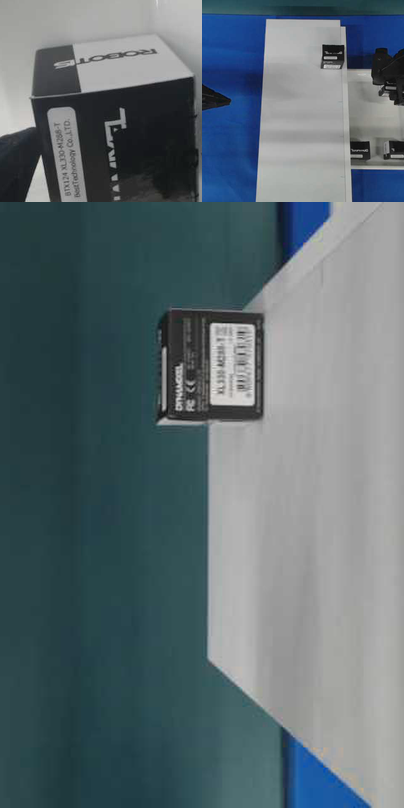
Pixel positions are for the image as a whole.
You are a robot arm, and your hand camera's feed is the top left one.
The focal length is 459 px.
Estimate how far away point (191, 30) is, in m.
0.166
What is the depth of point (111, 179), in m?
0.139
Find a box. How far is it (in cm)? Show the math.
Location: (117, 147)
Edges: (42, 154), (195, 132)
Size in the image = √((195 - 42)² + (154 - 132)²) = 155 px
True size ≈ 4.5 cm
Distance from the camera = focal length × true size / size in the image = 459 × 4.5 / 155 = 13.3 cm
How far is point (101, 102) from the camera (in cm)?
12.9
